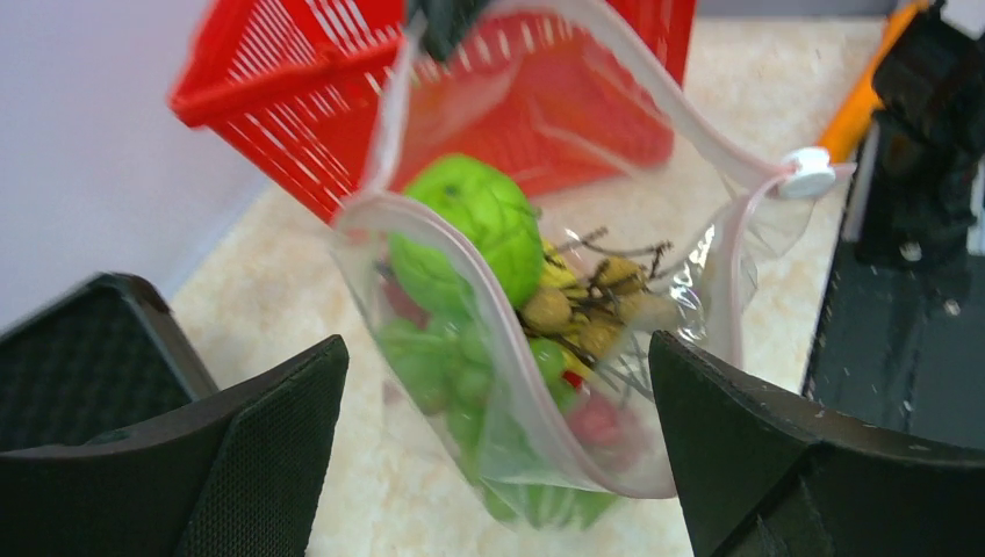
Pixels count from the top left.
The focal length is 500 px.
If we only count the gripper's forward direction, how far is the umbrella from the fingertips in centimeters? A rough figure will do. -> The camera can't see the umbrella from here.
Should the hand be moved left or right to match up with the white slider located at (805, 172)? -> right
